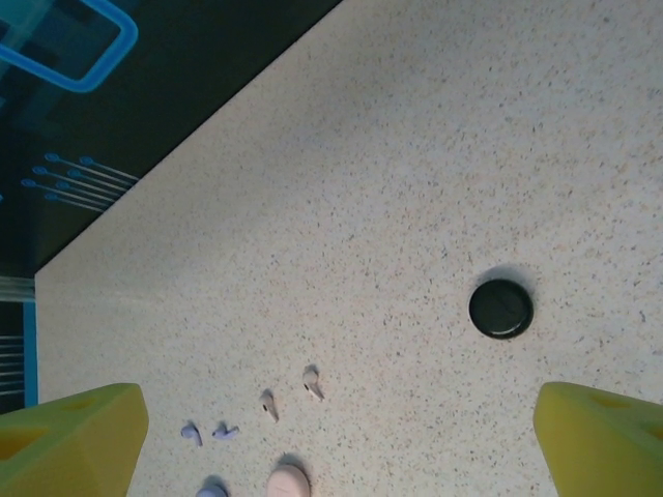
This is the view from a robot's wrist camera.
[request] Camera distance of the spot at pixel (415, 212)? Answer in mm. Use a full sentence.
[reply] The distance from the camera to the spot at pixel (415, 212) is 396 millimeters.
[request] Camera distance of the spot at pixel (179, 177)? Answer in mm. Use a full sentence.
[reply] The distance from the camera to the spot at pixel (179, 177) is 615 millimeters.
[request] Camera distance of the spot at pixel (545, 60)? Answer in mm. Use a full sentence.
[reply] The distance from the camera to the spot at pixel (545, 60) is 352 millimeters.
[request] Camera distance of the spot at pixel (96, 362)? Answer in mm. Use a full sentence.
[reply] The distance from the camera to the spot at pixel (96, 362) is 658 millimeters.
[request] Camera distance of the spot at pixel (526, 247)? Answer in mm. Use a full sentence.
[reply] The distance from the camera to the spot at pixel (526, 247) is 335 millimeters.
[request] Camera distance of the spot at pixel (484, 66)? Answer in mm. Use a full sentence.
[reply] The distance from the camera to the spot at pixel (484, 66) is 382 millimeters.
